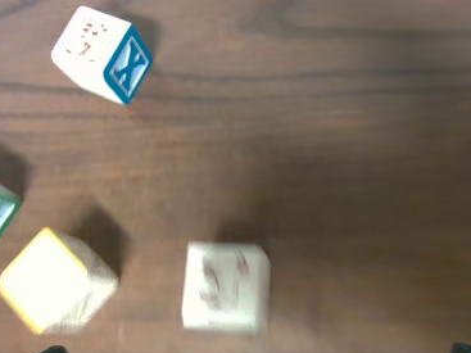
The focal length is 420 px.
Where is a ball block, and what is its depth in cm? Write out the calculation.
Position in the image: (225, 301)
Edge pixels: (223, 330), (228, 245)
Apparent size = √((228 − 223)² + (330 − 245)²) = 85 px
Actual size ≈ 3.3 cm
Depth = focal length × actual size / apparent size = 420 × 3.3 / 85 = 16.3 cm
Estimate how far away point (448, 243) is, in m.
0.183
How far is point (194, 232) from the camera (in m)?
0.200
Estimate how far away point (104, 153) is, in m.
0.215
